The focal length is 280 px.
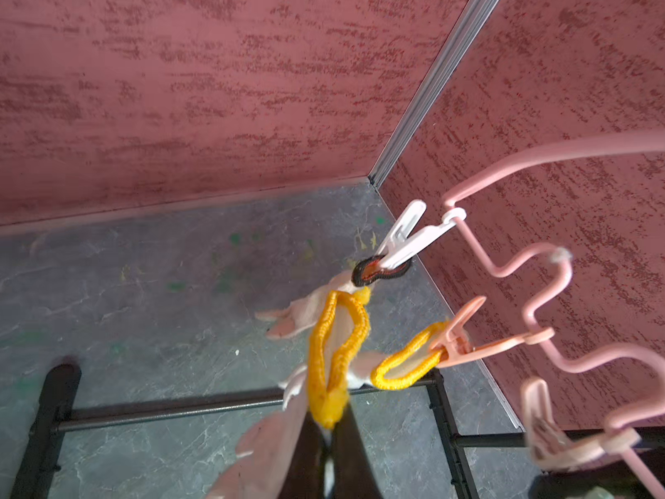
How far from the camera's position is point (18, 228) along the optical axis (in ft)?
1.397

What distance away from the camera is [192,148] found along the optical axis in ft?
1.553

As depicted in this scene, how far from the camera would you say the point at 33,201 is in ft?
1.397

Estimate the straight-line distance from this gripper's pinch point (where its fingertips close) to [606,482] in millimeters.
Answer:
161

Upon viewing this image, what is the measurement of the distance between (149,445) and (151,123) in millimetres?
414

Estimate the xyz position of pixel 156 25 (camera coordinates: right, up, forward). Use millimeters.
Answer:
(-204, 243, 319)

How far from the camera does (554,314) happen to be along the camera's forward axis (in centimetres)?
52.2

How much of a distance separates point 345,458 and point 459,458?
52.8 cm

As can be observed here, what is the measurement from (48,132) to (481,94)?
0.699 m

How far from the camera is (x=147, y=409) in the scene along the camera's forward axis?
375mm

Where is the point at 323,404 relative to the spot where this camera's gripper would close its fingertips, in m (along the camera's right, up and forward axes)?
(-0.001, 0.007, -0.012)

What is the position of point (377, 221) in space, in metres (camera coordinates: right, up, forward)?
(0.114, 0.068, 0.710)

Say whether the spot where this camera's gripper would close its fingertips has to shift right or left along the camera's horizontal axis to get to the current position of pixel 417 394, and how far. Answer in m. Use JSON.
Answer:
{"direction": "right", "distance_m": 0.158}

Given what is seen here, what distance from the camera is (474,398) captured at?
1.833 feet

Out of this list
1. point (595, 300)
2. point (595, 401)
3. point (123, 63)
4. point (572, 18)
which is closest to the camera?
point (123, 63)

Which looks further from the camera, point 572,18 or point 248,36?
point 572,18

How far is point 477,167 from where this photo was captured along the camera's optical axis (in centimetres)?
58.2

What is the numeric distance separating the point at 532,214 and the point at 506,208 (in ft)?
0.151

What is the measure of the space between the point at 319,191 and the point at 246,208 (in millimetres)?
186

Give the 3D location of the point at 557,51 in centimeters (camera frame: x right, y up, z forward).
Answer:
(35.1, 28.8, 43.9)

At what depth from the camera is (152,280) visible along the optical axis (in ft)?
1.499

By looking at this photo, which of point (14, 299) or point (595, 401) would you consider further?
point (595, 401)

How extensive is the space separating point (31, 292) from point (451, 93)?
80.1cm

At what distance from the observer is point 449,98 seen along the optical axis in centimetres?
60.1

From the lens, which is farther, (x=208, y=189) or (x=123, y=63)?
(x=208, y=189)

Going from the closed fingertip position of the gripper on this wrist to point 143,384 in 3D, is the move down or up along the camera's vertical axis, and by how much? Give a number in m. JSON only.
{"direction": "down", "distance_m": 0.126}

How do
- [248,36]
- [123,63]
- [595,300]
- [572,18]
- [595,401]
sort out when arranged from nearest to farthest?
[123,63] < [248,36] < [572,18] < [595,300] < [595,401]
